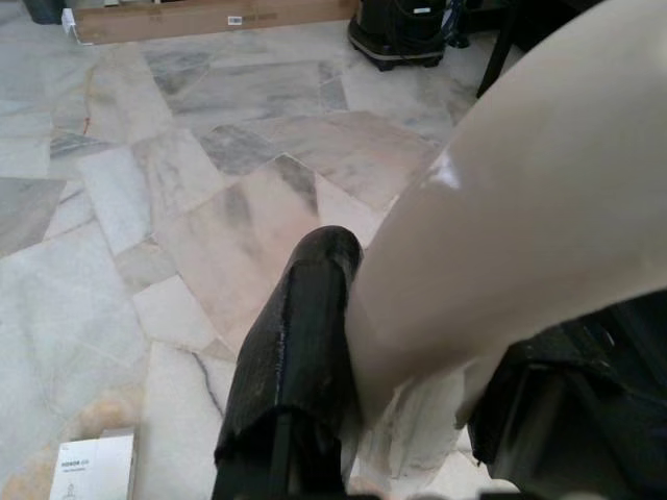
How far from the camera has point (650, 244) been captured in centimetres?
6.1

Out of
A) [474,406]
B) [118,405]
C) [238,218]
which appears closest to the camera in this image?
[474,406]

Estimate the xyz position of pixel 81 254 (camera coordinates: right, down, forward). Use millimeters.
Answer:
(-548, 21, 918)

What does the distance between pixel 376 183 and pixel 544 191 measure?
1.046 meters

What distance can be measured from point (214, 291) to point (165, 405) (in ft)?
0.778

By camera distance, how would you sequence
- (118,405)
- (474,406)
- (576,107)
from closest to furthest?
(576,107)
(474,406)
(118,405)

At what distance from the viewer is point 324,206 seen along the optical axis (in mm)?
1036

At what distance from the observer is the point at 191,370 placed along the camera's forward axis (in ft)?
2.564

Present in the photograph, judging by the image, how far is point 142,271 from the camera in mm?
900

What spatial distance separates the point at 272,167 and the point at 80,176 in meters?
0.477

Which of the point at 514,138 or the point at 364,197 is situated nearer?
the point at 514,138

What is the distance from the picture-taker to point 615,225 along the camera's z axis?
6.1 cm

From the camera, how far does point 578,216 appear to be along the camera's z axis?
0.204ft

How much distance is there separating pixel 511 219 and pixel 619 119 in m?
0.020

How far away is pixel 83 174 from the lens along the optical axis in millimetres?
1063

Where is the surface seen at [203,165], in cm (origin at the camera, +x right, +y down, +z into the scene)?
(-33.9, -20.8, 110.2)

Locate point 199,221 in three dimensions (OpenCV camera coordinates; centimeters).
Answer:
(-31.3, -5.5, 98.8)

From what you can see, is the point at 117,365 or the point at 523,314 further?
the point at 117,365

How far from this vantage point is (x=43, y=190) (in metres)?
1.023

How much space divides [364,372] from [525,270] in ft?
0.107

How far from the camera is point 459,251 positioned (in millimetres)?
75

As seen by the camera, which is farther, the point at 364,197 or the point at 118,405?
the point at 364,197

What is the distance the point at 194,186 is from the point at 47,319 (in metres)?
0.426
